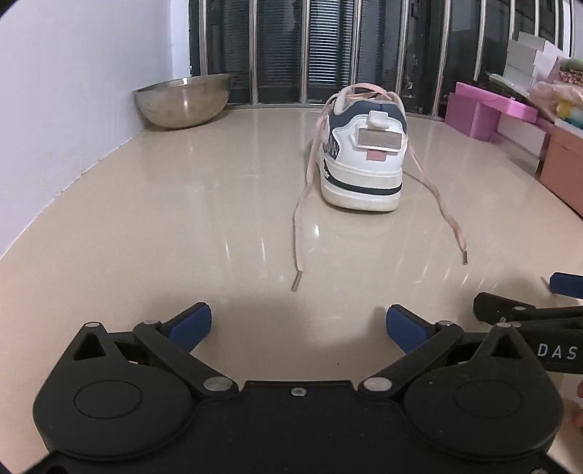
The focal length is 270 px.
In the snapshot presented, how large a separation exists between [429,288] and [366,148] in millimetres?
120

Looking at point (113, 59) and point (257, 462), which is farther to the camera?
point (113, 59)

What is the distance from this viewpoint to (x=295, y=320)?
15.4cm

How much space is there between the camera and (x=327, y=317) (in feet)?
0.51

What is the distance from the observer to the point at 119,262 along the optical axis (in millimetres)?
186

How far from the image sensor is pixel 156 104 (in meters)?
0.42

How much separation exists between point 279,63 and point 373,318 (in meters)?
0.68

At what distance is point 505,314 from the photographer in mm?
118

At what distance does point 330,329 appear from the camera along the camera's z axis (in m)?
0.15

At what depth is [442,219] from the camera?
0.801ft

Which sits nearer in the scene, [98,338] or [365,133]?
[98,338]

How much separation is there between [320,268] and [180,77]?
0.73 metres

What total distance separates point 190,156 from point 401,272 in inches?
13.00

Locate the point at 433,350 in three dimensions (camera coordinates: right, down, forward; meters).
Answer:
(0.040, 0.031, 0.067)

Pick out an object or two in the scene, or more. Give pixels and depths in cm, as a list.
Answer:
- shoe [363, 156]: 20.9 cm

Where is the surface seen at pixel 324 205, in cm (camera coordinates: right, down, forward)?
(2.6, -3.6, 25.4)

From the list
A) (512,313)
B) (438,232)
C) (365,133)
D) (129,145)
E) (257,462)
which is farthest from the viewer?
(129,145)

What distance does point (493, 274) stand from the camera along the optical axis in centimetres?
18.2
